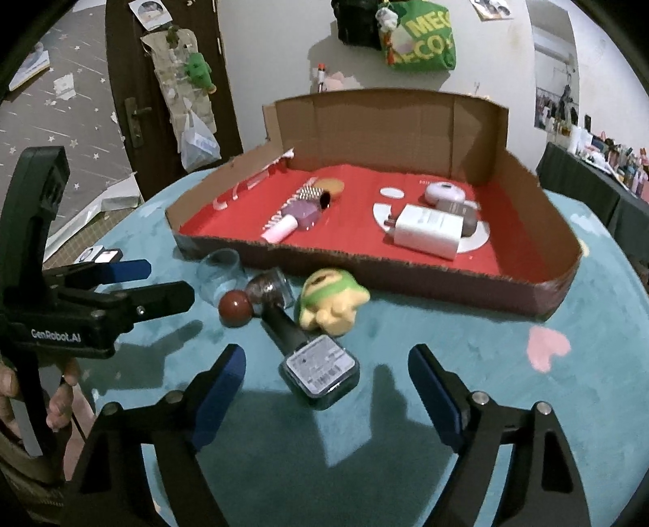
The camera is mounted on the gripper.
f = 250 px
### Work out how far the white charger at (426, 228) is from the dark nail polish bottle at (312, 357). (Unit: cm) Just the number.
14.0

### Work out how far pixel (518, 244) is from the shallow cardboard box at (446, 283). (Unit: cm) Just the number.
11.7

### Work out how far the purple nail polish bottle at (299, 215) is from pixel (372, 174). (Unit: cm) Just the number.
17.6

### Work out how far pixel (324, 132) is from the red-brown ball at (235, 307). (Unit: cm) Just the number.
32.0

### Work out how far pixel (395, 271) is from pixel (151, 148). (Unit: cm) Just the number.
125.6

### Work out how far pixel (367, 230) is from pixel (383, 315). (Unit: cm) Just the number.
10.1

